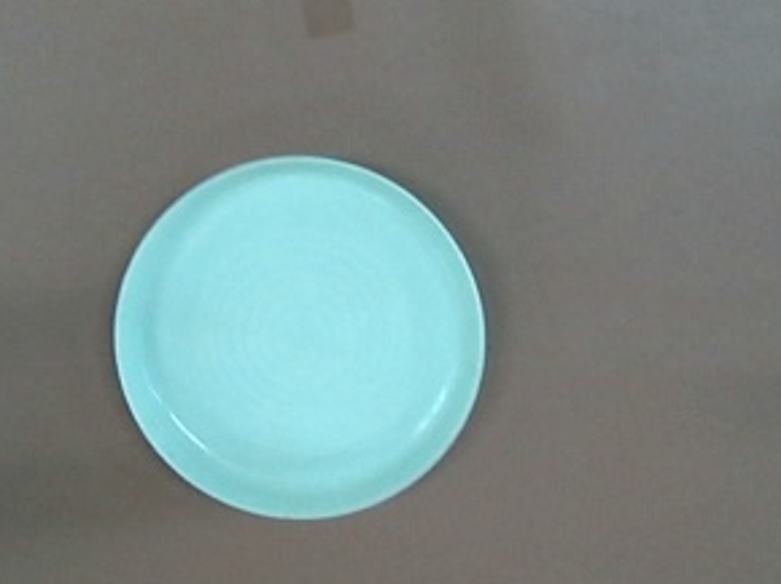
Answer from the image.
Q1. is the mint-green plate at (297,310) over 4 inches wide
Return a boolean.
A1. true

